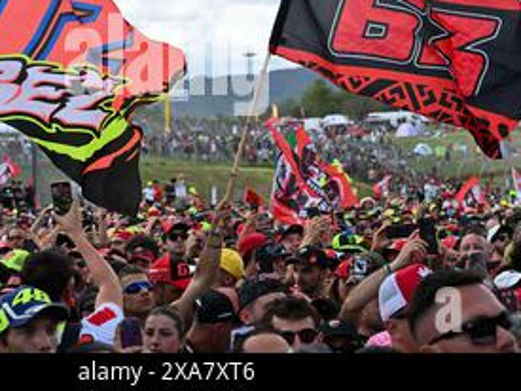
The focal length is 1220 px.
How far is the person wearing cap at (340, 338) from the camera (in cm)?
642.2
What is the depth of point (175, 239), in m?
11.79
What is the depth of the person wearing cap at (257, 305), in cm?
654.3
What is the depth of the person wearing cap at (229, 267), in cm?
875.8
